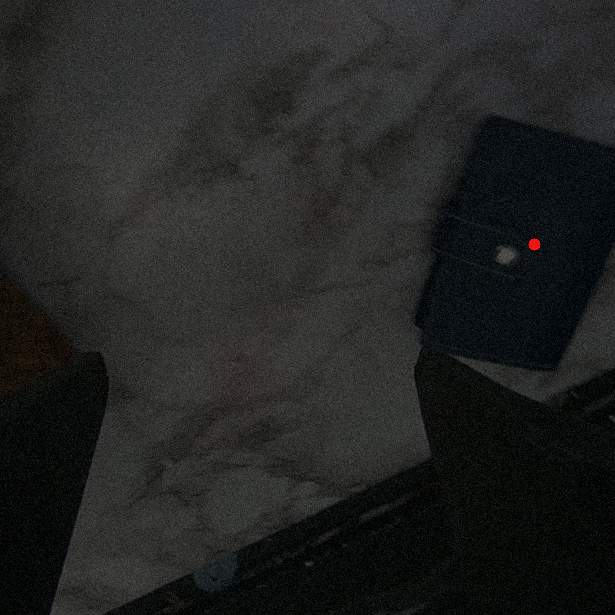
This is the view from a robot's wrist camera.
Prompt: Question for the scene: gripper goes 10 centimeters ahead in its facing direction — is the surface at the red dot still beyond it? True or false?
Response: False.

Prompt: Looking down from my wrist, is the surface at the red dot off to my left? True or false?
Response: False.

